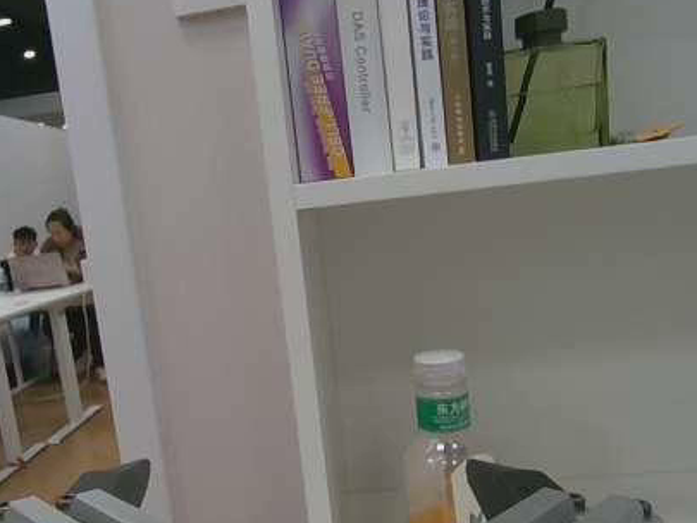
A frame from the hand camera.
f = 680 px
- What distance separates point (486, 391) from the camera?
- 746 millimeters
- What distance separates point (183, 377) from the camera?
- 762 millimeters
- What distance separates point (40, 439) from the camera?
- 3331 millimeters
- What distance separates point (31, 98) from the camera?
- 5789 millimeters
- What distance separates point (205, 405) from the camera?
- 764 millimeters
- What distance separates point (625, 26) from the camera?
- 705 millimeters
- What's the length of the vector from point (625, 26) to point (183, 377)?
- 585 millimeters
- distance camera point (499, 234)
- 729 millimeters
